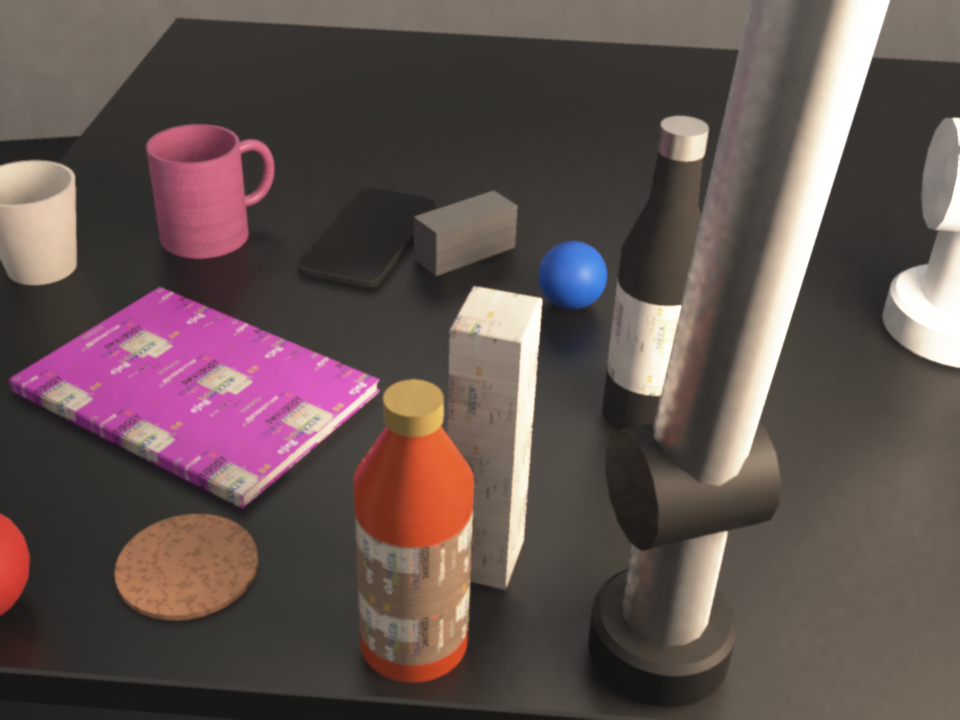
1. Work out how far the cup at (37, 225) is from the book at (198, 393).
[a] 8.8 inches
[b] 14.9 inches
[a]
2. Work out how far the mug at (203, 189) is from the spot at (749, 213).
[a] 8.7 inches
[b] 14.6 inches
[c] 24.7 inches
[c]
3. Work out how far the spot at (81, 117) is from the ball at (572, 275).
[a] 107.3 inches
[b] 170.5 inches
[a]
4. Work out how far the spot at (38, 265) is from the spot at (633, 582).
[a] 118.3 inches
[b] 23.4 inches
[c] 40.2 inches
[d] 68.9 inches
[b]
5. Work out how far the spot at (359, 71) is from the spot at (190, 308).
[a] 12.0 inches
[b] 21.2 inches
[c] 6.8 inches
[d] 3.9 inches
[b]
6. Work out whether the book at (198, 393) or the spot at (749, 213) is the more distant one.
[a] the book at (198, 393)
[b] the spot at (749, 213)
[a]
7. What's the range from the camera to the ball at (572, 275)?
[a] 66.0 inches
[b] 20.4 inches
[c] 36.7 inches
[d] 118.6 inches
[c]
